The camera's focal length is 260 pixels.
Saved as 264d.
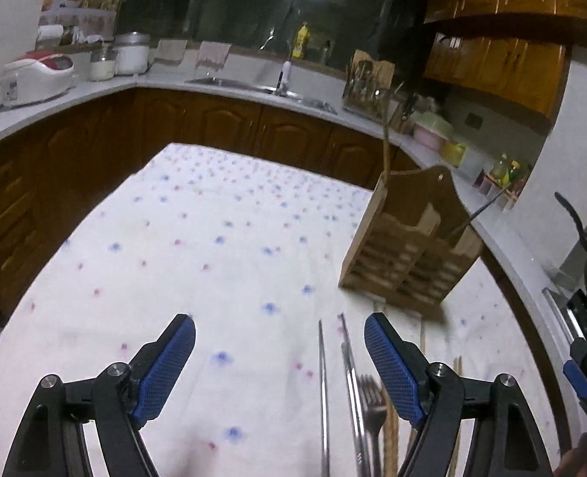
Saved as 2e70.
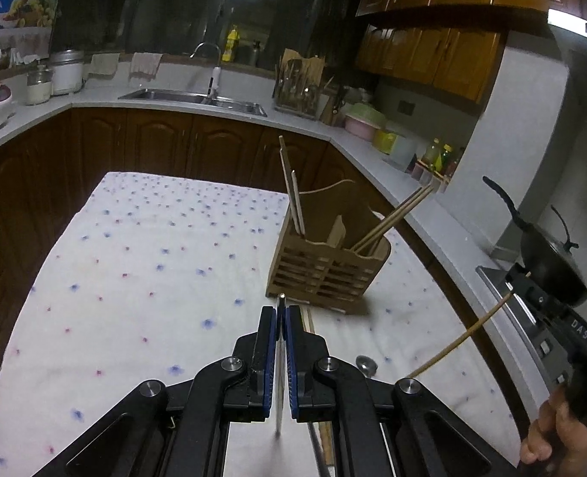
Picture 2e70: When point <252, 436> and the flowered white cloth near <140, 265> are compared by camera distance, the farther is the flowered white cloth near <140, 265>.
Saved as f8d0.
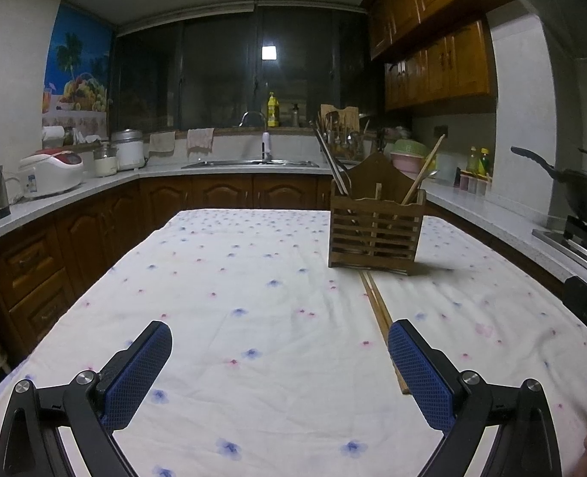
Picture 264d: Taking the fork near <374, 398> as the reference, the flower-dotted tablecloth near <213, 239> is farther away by 116 mm.
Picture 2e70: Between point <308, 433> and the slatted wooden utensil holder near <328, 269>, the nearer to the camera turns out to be point <308, 433>.
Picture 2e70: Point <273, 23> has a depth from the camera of 1396 mm.
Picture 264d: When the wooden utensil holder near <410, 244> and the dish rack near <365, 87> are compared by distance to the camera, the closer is the wooden utensil holder.
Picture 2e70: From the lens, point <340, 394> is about 60 mm away.
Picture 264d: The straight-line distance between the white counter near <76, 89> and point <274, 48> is 1186 mm.
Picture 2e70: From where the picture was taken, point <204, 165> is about 1263 mm away.
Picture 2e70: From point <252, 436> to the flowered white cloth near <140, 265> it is 282 mm.
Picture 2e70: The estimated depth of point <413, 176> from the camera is 1156 mm.
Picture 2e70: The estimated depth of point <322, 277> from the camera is 361 mm.
